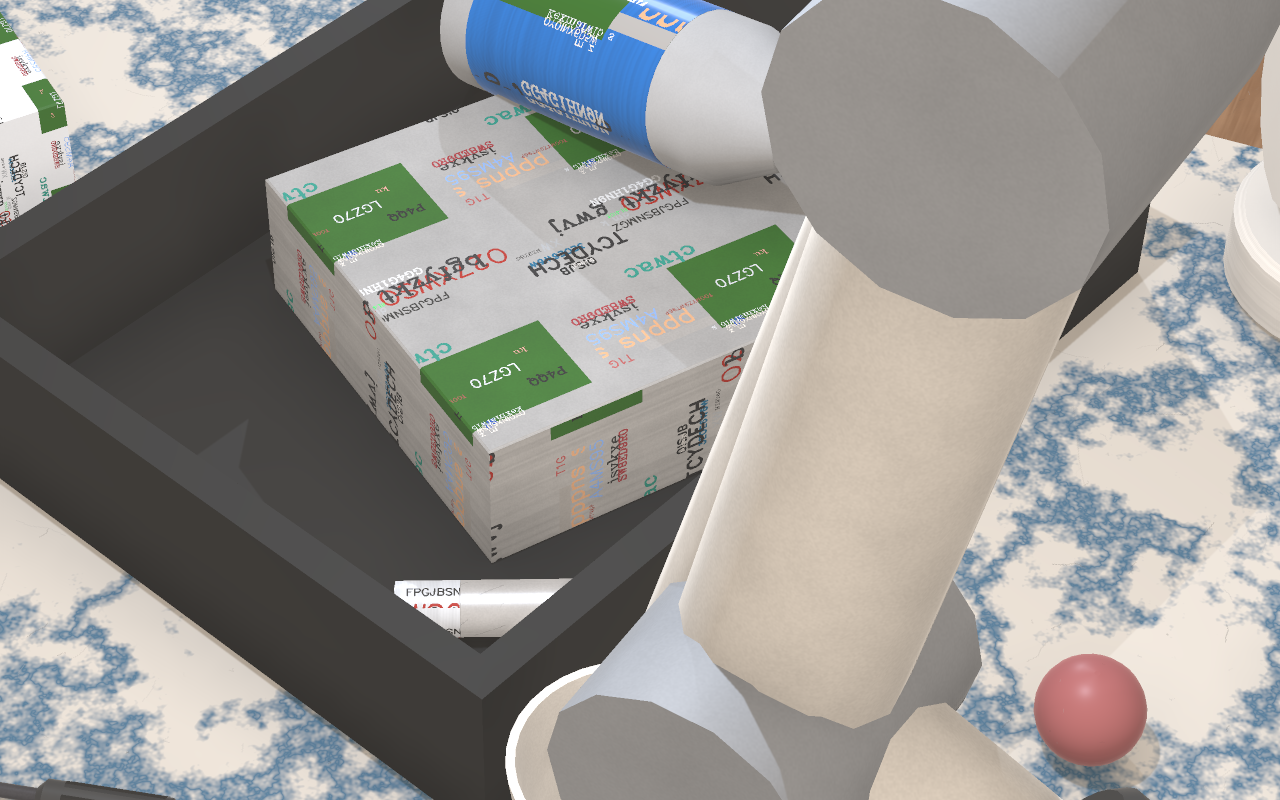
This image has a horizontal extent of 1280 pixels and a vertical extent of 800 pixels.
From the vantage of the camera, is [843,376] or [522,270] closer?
[843,376]

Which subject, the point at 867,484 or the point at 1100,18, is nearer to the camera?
the point at 1100,18

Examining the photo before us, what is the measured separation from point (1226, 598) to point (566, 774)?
547 millimetres

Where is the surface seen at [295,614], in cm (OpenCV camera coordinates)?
(-12.1, 7.5, 102.7)

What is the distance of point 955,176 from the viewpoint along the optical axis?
0.48 metres

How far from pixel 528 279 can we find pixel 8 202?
245mm

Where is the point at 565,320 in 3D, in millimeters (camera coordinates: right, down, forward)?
(-28, -30, 1117)

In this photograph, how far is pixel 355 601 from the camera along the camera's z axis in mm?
997

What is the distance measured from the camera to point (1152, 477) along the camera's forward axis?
1.15 m

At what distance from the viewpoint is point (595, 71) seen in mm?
1157

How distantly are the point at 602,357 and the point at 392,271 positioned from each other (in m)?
0.09

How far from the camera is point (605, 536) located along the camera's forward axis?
3.671ft

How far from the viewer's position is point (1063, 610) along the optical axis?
110.0 cm

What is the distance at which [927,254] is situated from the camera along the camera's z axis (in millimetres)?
497

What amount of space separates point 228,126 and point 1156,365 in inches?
15.34

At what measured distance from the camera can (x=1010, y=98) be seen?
46.6 centimetres

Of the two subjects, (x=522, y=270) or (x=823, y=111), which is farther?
(x=522, y=270)
